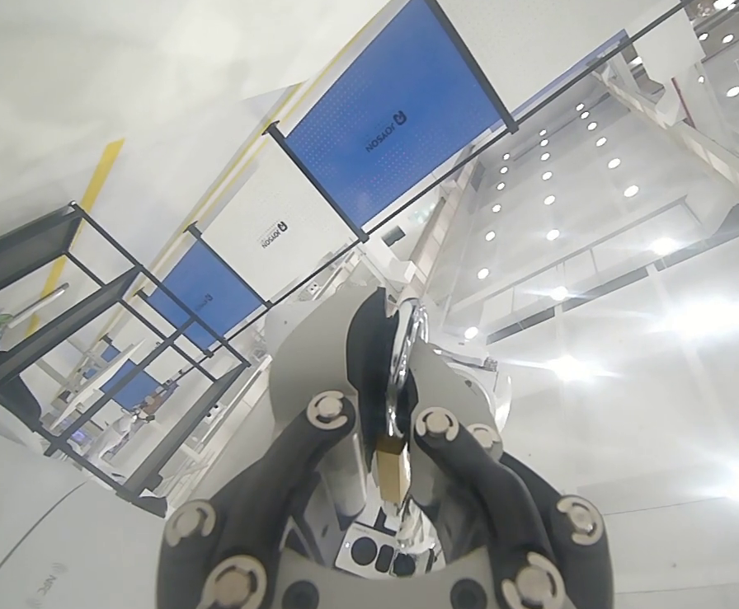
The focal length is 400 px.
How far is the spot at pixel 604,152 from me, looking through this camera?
approx. 6.98 meters
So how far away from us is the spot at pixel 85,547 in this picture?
approx. 0.36 meters
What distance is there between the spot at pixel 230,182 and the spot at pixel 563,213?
approx. 5.71 meters
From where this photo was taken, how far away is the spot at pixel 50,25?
approx. 0.16 meters
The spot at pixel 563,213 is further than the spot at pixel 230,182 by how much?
approx. 3.17 meters
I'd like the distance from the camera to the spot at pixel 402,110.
approx. 2.85 meters
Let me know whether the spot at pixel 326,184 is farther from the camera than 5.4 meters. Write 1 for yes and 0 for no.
0
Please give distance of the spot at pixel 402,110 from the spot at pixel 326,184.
approx. 0.87 meters
